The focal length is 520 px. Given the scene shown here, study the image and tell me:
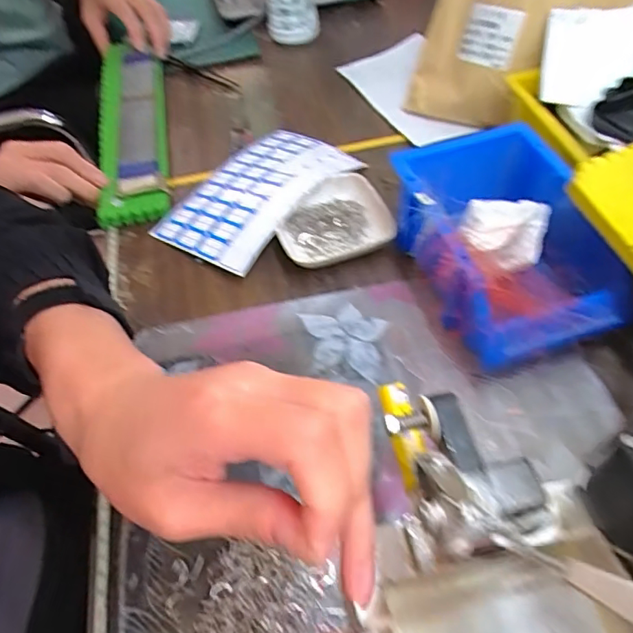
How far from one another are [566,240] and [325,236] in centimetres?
20.0

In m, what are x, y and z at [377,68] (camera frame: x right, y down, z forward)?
(0.082, -0.331, 0.695)

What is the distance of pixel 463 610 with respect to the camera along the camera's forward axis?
27.0 centimetres

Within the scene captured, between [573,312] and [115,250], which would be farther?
[115,250]

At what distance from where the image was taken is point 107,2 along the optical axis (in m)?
0.657

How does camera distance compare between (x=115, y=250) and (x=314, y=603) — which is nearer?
(x=314, y=603)

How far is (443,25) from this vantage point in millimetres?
626

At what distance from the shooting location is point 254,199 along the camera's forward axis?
1.594 feet

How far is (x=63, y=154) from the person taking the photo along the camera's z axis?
50.0 cm

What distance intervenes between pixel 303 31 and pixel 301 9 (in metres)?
0.050

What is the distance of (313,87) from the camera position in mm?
657

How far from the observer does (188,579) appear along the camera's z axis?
1.005 feet

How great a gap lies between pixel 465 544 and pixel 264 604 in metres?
0.143

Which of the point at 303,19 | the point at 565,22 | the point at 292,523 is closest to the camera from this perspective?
the point at 292,523

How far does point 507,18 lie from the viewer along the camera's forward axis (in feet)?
1.683

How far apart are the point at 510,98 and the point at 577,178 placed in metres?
0.203

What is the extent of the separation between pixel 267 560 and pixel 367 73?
613 mm

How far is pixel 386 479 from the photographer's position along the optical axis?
1.104 ft

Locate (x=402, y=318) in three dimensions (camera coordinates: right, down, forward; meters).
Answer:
(0.070, 0.001, 0.422)

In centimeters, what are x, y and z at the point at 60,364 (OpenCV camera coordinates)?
(-11.9, 2.2, 24.2)

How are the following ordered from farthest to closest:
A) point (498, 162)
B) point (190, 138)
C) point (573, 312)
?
point (190, 138) → point (498, 162) → point (573, 312)

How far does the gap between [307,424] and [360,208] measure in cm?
36.1

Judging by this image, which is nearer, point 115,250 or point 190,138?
point 115,250
